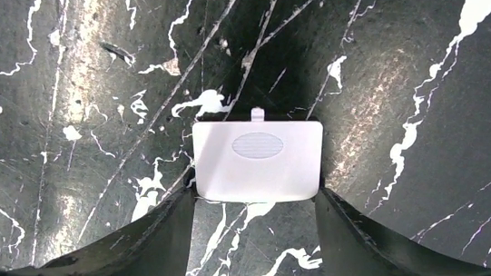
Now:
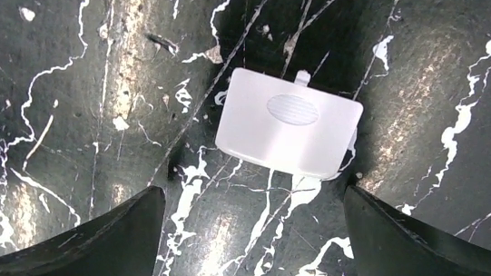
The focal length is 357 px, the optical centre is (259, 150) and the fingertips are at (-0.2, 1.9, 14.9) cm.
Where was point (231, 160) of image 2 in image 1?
[188, 172]
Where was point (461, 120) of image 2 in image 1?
[408, 137]
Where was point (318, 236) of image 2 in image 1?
[273, 247]
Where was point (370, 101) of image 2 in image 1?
[324, 117]
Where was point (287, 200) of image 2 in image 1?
[243, 212]
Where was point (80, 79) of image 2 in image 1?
[28, 86]
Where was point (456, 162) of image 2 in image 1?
[404, 176]
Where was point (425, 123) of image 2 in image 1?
[375, 140]
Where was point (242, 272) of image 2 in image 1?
out of view
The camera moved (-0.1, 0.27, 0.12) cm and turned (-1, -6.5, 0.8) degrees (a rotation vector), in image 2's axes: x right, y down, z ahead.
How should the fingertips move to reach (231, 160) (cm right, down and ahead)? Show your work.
Match in image 1: (188, 172)
Lens distortion: small
Without the rotation = (188, 172) rotated by (1, 6.5, -0.8) degrees = (230, 166)
Parallax in y = 166 - 160 = 6 px, too small to triangulate
Depth by eye ≈ 14.8 cm
Right of the camera = (x - centre x) × depth / focal length = (231 - 259) × 14.8 / 357 = -1.2 cm
Down from the camera = (y - centre y) × depth / focal length = (160 - 150) × 14.8 / 357 = 0.4 cm
Offset = (right, down, depth) - fingertips = (-1.2, 0.4, 14.8) - (-0.2, 1.9, 14.9) = (-1.0, -1.5, -0.1) cm
Would closing now pinch that exact spot? maybe
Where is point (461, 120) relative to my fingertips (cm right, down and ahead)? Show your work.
Match in image 1: (408, 137)
Lens distortion: small
Without the rotation = (408, 137) rotated by (1, 6.5, -0.8) degrees = (458, 127)
Parallax in y = 127 - 120 = 7 px, too small to triangulate
Depth by eye ≈ 13.0 cm
Right of the camera = (x - centre x) × depth / focal length = (461 - 259) × 13.0 / 357 = 7.4 cm
Down from the camera = (y - centre y) × depth / focal length = (120 - 150) × 13.0 / 357 = -1.1 cm
Offset = (right, down, depth) - fingertips = (7.4, -1.1, 13.0) - (-0.2, 1.9, 14.9) = (7.6, -3.0, -1.9) cm
Would closing now pinch that exact spot? no
